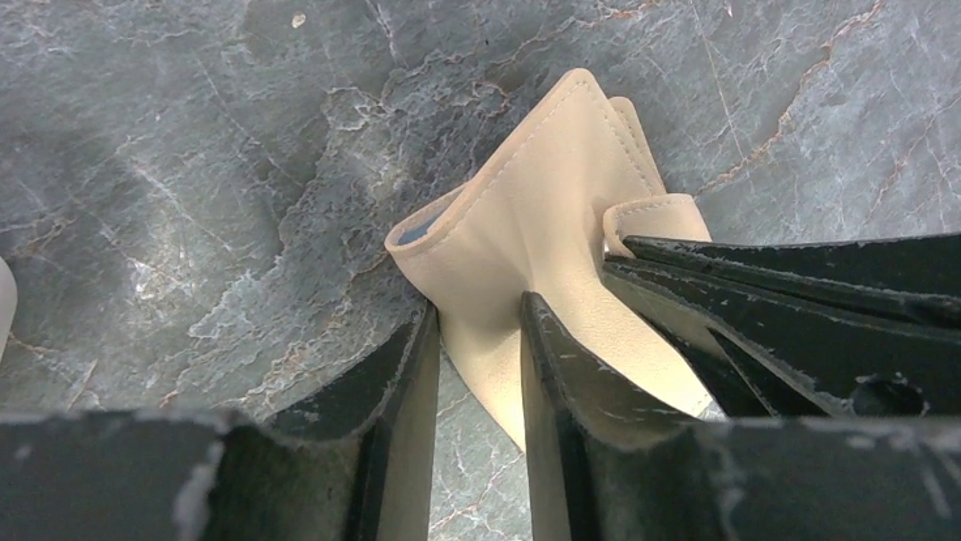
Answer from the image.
The gap from the gripper tips to the beige card holder seen at column 564, row 192 is around 37 millimetres.
